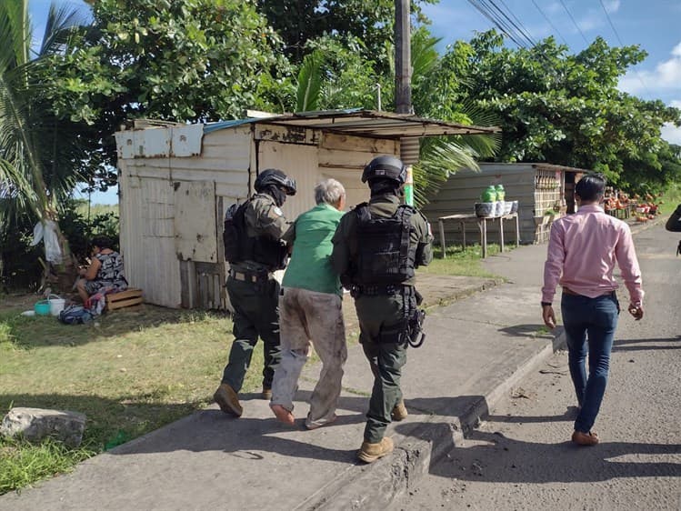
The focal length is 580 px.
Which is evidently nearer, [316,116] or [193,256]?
[316,116]

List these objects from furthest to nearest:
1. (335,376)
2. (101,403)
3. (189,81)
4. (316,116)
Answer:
(189,81) → (316,116) → (101,403) → (335,376)

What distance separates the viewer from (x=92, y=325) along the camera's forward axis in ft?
23.9

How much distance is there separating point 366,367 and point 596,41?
1850cm

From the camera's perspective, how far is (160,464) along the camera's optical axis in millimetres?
3493

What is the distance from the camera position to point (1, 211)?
9.14 meters

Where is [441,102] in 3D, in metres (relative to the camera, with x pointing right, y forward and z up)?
(2.00, 11.45, 3.04)

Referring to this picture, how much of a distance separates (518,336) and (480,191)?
9808 millimetres

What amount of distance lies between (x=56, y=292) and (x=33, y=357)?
3.56m

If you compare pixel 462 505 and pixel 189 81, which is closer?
pixel 462 505

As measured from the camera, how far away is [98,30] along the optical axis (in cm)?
1008

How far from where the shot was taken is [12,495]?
312 cm

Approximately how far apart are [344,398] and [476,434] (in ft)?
3.43

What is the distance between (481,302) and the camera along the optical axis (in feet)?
27.1

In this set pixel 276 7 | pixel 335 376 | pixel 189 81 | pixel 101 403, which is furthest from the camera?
pixel 276 7

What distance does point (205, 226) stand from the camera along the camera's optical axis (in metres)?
7.37

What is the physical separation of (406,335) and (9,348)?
4.90 m

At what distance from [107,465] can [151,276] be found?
494 cm

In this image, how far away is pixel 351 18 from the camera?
1418 cm

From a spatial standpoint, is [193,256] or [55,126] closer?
[193,256]

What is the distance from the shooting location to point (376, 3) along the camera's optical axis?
1409cm

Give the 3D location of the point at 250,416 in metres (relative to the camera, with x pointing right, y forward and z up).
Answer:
(-0.66, 4.22, -1.18)

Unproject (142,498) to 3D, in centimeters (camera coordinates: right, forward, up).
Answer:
(-106, 310, -131)
